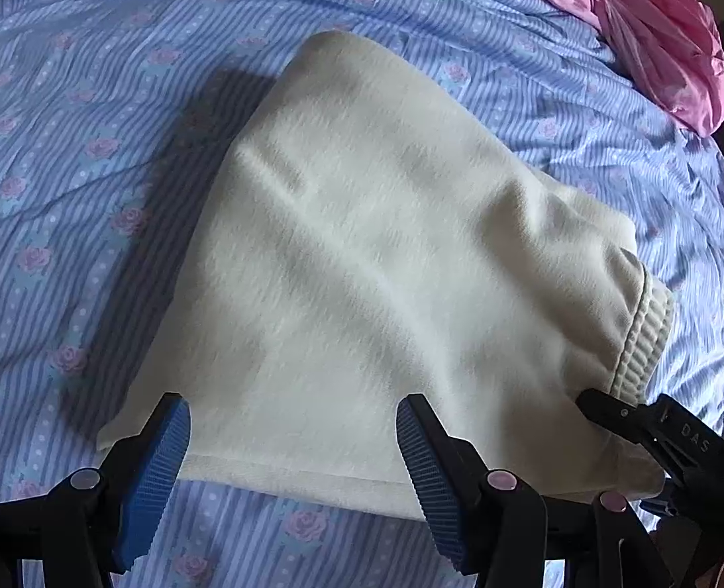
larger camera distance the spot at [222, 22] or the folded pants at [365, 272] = spot at [222, 22]
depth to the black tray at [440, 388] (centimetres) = no black tray visible
